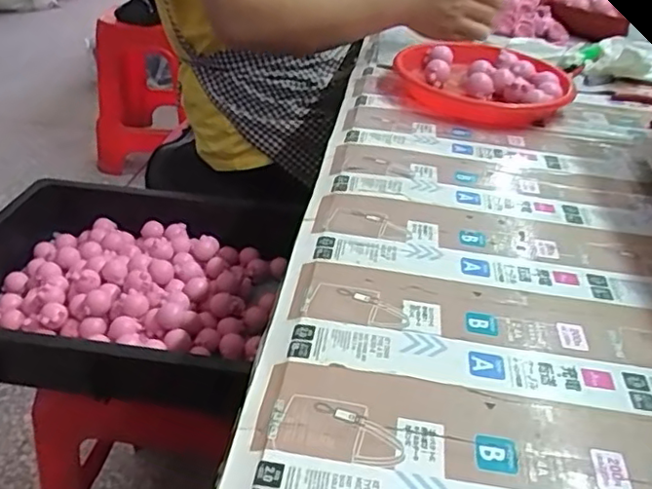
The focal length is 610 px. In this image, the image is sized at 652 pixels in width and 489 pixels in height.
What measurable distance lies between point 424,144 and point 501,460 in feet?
1.21

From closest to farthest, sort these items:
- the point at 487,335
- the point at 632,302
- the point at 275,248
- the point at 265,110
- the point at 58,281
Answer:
the point at 487,335 < the point at 632,302 < the point at 58,281 < the point at 275,248 < the point at 265,110

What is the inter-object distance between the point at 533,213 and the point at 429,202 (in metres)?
0.09

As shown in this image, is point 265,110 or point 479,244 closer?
point 479,244

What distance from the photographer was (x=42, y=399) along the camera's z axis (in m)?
0.68

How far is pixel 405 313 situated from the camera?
385 mm

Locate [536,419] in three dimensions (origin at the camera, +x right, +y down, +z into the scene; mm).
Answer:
(110, 92, 321)

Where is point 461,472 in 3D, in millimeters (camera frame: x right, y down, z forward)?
(64, 109, 291)

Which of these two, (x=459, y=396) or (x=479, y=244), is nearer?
(x=459, y=396)

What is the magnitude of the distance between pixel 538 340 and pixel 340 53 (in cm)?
77.4

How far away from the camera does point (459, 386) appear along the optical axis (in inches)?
13.21

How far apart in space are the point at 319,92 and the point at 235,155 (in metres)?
0.18

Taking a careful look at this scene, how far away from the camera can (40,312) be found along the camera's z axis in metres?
0.70

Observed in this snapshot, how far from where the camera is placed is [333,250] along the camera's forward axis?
433 millimetres

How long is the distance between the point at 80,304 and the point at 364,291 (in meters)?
0.47

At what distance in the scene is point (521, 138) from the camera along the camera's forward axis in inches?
24.94

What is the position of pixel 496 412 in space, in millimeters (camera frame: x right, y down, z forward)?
(90, 88, 322)

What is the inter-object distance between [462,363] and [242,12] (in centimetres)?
60.4

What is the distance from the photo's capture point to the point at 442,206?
0.51 metres

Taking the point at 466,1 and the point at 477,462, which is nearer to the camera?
the point at 477,462

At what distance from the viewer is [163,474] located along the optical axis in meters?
1.15

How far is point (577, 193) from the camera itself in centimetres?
54.7

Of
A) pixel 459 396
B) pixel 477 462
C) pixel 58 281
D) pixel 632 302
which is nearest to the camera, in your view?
pixel 477 462
